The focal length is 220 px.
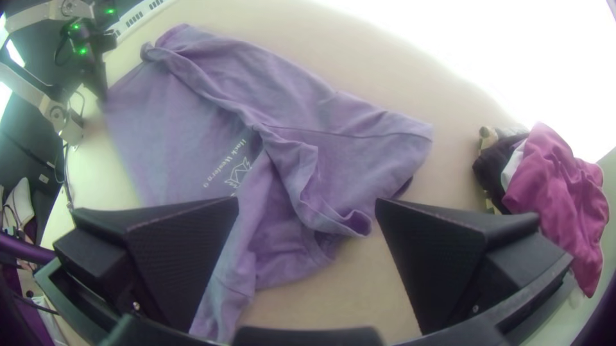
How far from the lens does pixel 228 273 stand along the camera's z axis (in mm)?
187

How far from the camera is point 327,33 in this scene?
40.3cm

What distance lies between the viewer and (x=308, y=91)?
32.8cm

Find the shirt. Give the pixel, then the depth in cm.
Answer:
(315,192), 25.5 cm

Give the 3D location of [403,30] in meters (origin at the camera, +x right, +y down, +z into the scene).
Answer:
(0.217, -0.267, 0.421)

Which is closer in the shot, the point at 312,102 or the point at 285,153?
the point at 285,153

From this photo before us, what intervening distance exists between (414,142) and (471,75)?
0.966ft

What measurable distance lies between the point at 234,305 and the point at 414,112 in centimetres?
36.4

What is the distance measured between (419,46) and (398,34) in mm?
54

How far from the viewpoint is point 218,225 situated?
8.4cm

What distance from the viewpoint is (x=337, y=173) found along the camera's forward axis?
27.0 centimetres

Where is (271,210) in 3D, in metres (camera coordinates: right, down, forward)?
(-0.043, 0.073, 0.245)

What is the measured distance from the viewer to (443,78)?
0.352m

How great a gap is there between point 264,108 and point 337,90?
0.114 metres

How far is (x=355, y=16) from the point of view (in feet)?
1.439

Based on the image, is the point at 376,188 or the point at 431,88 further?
the point at 431,88

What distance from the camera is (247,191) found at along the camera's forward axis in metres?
0.244

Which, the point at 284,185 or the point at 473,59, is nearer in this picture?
the point at 284,185
